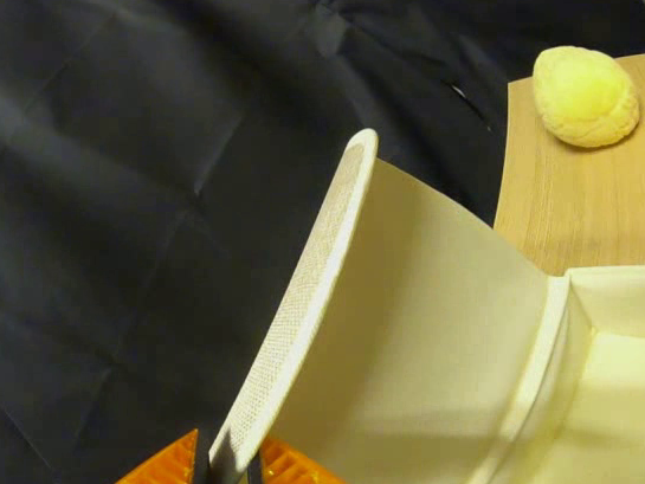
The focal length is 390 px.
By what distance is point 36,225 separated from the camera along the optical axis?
1.657ft

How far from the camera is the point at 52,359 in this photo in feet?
1.647

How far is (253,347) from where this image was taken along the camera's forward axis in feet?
2.262

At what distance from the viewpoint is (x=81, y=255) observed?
0.543 m

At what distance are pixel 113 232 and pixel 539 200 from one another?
681mm

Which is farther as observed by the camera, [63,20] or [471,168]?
[471,168]

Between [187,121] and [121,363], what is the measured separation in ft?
1.686

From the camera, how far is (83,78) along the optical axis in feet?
1.813

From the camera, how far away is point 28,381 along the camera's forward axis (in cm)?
47.4

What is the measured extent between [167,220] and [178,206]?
35mm

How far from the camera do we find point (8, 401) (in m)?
0.448

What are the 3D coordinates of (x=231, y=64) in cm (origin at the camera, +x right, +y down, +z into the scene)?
(-16.0, -41.8, 70.0)

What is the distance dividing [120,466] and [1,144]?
0.719 m

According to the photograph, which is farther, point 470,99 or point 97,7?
point 470,99

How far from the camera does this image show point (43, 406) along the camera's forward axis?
481 millimetres

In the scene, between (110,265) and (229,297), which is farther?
(229,297)

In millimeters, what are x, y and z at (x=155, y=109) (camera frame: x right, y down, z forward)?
(-285, -284, 620)
